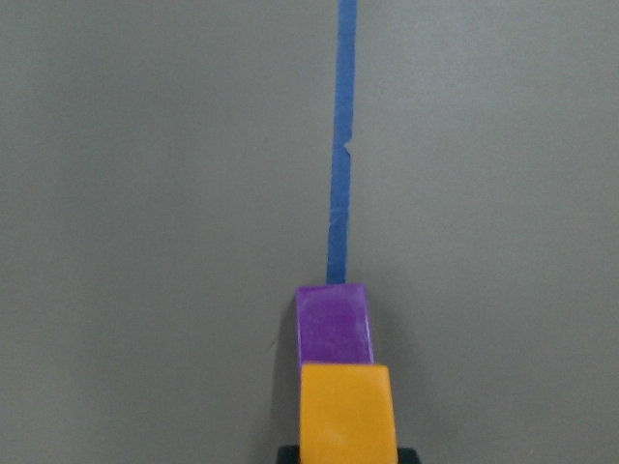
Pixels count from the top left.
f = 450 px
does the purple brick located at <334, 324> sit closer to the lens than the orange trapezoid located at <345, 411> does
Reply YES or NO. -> NO
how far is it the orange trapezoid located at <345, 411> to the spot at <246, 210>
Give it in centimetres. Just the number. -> 10.9
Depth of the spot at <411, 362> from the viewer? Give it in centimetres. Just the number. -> 21.2
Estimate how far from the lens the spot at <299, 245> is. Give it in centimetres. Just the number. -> 22.1
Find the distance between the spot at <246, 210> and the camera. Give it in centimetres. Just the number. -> 22.3
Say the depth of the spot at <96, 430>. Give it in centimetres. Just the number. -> 20.6
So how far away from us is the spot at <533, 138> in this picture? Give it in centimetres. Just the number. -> 23.0
